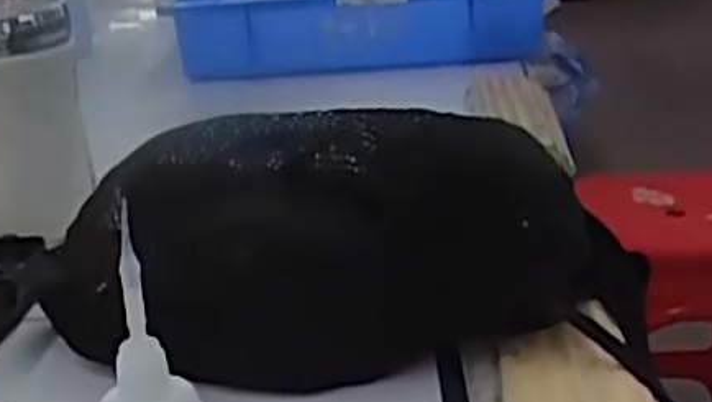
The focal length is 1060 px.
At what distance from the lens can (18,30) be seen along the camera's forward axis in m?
0.589

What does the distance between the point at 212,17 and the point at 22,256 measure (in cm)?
38.9

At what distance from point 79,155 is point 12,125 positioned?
0.148 ft

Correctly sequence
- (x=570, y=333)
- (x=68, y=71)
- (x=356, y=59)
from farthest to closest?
(x=356, y=59) → (x=68, y=71) → (x=570, y=333)

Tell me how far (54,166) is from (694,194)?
1089mm

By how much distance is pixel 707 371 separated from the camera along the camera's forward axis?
173.6 centimetres

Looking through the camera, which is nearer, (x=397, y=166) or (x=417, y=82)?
(x=397, y=166)

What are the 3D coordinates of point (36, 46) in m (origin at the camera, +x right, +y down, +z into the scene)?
(-0.181, -0.088, 0.604)

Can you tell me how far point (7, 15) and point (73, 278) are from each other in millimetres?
177

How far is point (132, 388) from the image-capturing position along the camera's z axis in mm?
345

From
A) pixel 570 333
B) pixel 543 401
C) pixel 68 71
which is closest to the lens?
pixel 543 401

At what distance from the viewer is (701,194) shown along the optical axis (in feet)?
4.997

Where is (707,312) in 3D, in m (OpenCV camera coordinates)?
(0.458, 0.145, 1.377)

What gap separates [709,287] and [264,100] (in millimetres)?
651

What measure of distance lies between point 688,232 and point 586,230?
0.962 metres

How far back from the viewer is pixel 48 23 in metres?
0.601

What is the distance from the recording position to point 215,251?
1.482ft

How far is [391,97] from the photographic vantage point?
104.6 centimetres

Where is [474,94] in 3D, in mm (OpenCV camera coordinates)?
(98, -88, 867)

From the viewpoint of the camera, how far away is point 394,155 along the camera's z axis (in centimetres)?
46.6

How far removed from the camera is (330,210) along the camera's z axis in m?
0.460
